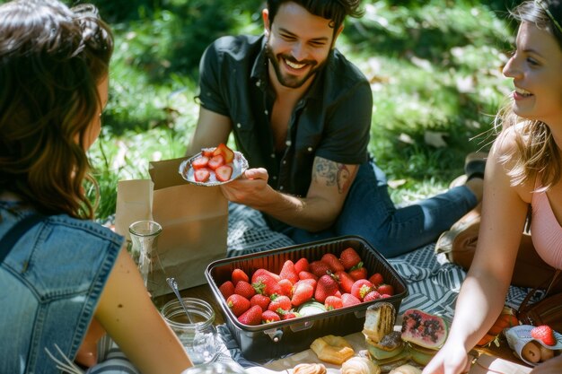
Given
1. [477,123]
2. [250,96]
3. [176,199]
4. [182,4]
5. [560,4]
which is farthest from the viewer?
[182,4]

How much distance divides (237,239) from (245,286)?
0.76 meters

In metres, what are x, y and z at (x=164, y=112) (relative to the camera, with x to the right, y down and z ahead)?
(-0.70, -0.45, 3.84)

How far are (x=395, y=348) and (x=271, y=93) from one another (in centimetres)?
122

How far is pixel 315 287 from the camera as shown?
2074 millimetres

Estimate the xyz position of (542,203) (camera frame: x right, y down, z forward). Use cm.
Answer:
(84, 5, 204)

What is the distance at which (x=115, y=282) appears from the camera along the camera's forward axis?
4.67 ft

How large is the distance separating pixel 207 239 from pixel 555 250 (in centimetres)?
116

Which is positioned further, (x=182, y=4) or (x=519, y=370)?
(x=182, y=4)

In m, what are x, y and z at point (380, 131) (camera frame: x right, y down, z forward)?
(0.59, -0.33, 3.79)

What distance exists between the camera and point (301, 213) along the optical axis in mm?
2549

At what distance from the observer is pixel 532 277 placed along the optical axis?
7.89 ft

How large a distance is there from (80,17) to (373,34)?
3.49m

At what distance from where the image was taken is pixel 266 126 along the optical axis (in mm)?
2705

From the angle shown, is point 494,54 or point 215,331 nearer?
point 215,331

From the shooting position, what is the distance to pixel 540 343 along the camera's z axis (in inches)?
75.1

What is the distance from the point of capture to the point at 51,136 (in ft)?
4.47

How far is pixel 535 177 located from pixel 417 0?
11.1 feet

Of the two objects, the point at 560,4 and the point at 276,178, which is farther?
the point at 276,178

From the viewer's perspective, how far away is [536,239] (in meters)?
2.13

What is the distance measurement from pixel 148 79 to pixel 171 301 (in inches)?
93.8

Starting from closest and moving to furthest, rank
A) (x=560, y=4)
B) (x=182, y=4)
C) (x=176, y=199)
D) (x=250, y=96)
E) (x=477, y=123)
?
(x=560, y=4) → (x=176, y=199) → (x=250, y=96) → (x=477, y=123) → (x=182, y=4)

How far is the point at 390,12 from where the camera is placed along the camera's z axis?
4910 mm
